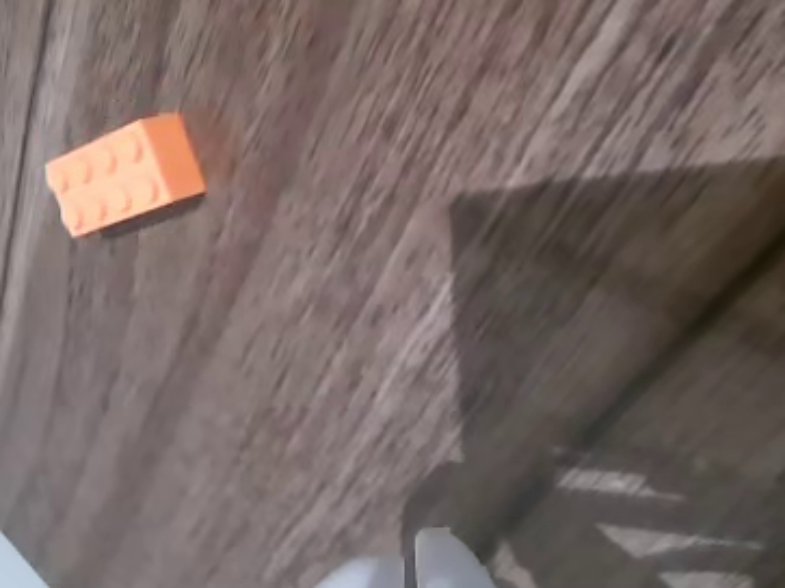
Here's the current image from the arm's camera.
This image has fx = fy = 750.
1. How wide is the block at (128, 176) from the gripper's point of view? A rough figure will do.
2 cm
